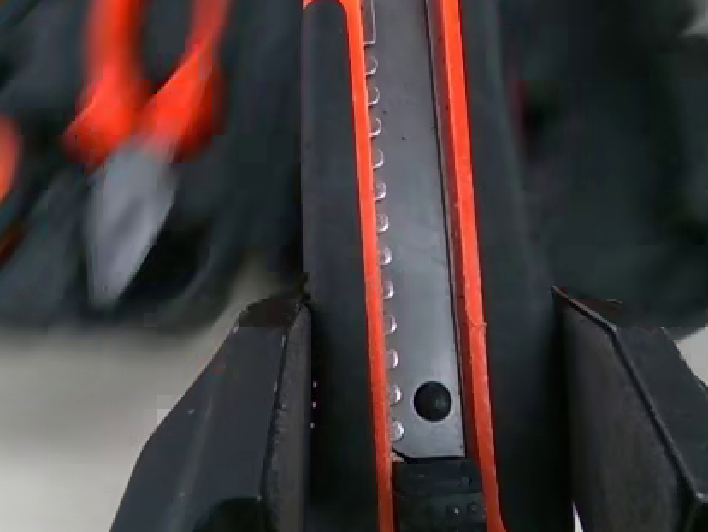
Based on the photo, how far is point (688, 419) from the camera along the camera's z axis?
0.063m

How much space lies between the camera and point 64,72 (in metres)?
0.226

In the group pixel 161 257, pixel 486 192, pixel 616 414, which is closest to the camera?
pixel 616 414

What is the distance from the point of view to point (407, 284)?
95 millimetres

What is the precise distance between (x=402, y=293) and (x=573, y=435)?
2.9cm

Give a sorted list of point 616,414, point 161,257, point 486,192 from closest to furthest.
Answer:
point 616,414, point 486,192, point 161,257

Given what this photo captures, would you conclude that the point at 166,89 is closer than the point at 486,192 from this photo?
No

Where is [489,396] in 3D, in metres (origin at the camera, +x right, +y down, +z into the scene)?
(0.017, 0.017, 0.087)

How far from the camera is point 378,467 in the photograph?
3.35 inches

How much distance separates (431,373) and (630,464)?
0.101ft

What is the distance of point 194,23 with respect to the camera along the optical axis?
0.236m

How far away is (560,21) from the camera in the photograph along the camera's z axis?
0.227 m

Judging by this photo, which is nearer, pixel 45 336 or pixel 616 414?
pixel 616 414

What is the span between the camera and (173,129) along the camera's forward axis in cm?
21.3

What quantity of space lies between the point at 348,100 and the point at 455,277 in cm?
3.1

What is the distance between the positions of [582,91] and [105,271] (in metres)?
0.164

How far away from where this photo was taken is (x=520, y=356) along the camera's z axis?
0.288 feet

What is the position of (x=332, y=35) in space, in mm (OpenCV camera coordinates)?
(-3, -36, 106)

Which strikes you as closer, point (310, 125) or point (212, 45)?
point (310, 125)

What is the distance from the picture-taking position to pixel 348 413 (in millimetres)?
86

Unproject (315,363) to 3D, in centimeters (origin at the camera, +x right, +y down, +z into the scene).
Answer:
(-0.5, 1.3, 8.9)

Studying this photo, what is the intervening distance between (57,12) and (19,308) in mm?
110

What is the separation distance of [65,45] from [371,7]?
159mm
